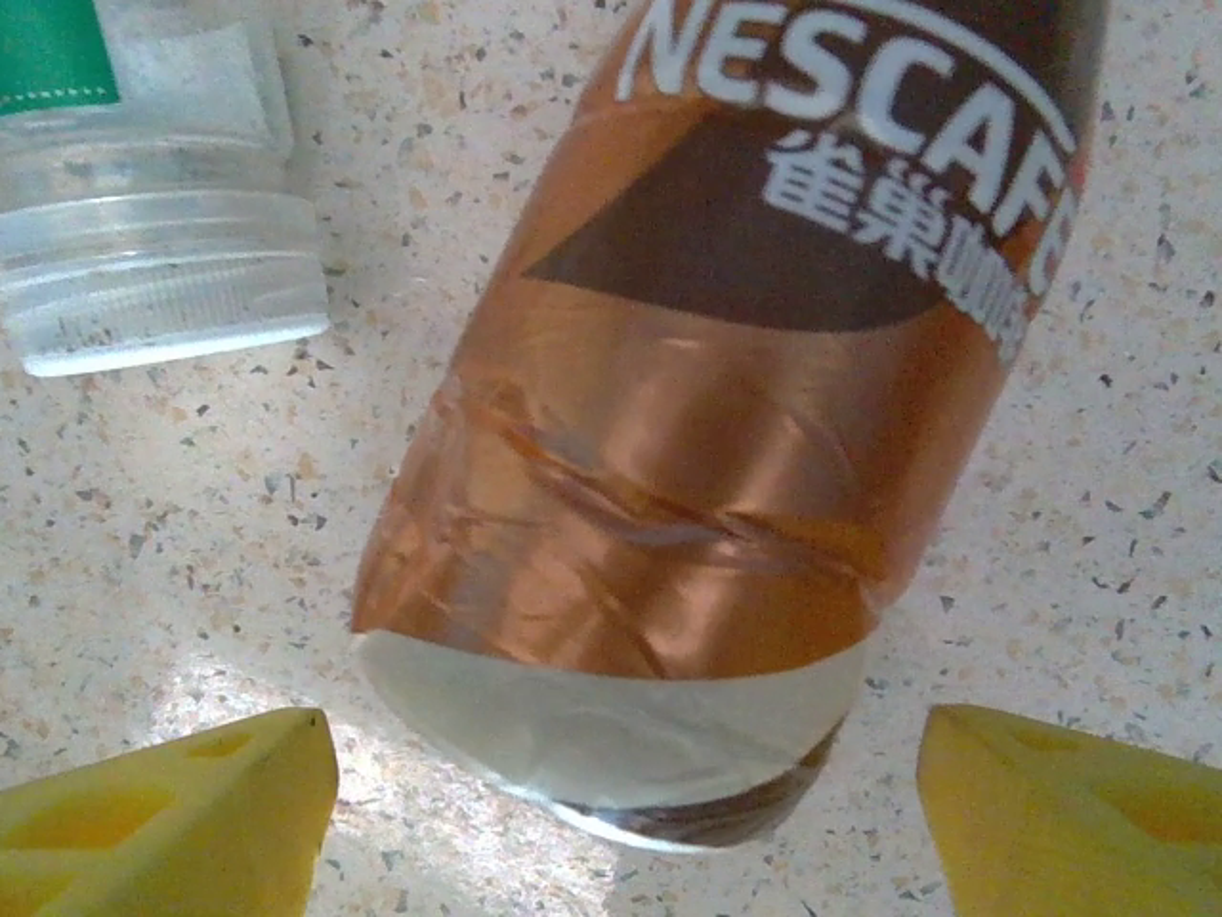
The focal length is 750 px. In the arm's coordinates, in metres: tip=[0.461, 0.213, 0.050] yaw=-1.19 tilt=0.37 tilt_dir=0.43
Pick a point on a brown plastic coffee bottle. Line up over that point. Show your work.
Brown plastic coffee bottle: pixel (701, 425)
Going straight down, the gripper lands at: (625, 743)
Error right in the image: about 0.007 m
Error up in the image: about 0.040 m
Image right, in the arm's axes = (cos(yaw), sin(yaw)) = (cos(-1.19), sin(-1.19)) = (0.372, -0.928)
Image up, in the arm's axes = (-sin(yaw), cos(yaw)) = (0.928, 0.372)
Move = error right * image right + error up * image up = 0.007 * (0.372, -0.928) + 0.040 * (0.928, 0.372) = (0.040, 0.008) m
Goal = tip + move = (0.461, 0.213) + (0.040, 0.008) = (0.501, 0.221) m
Length of the move = sqrt(0.040^2 + 0.008^2) = 0.041 m
Lined up before the move (within 0.02 m)? 0.041 >= 0.02, so no
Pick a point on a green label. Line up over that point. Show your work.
Green label: pixel (52, 46)
Going straight down, the gripper lands at: (625, 743)
Error right in the image: about -0.061 m
Error up in the image: about 0.082 m
Image right, in the arm's axes = (cos(yaw), sin(yaw)) = (cos(-1.19), sin(-1.19)) = (0.372, -0.928)
Image up, in the arm's axes = (-sin(yaw), cos(yaw)) = (0.928, 0.372)
Move = error right * image right + error up * image up = -0.061 * (0.372, -0.928) + 0.082 * (0.928, 0.372) = (0.053, 0.087) m
Goal = tip + move = (0.461, 0.213) + (0.053, 0.087) = (0.514, 0.300) m
Length of the move = sqrt(0.053^2 + 0.087^2) = 0.102 m
Lined up before the move (within 0.02 m)? 0.102 >= 0.02, so no
